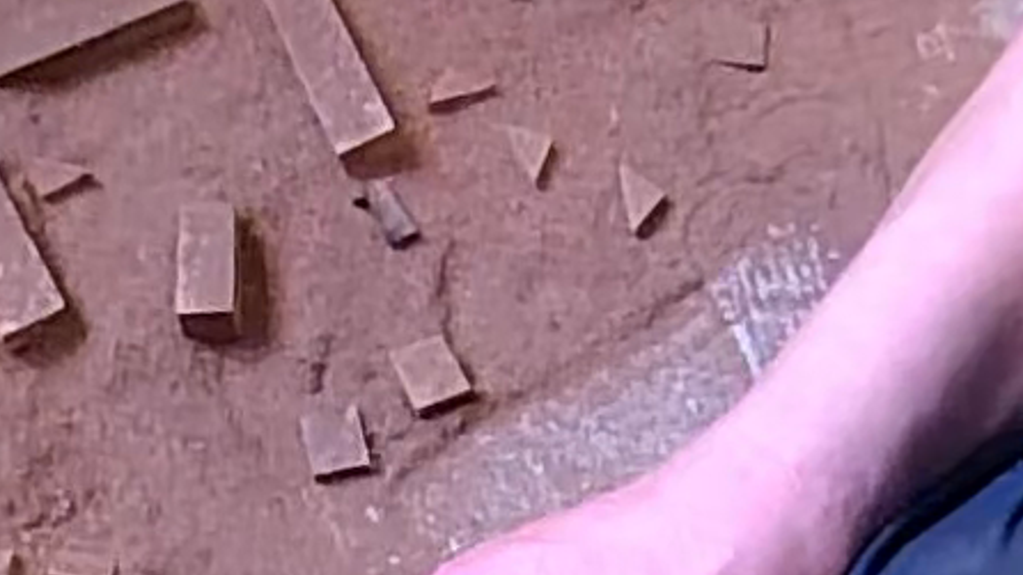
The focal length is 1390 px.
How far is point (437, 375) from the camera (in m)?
0.718
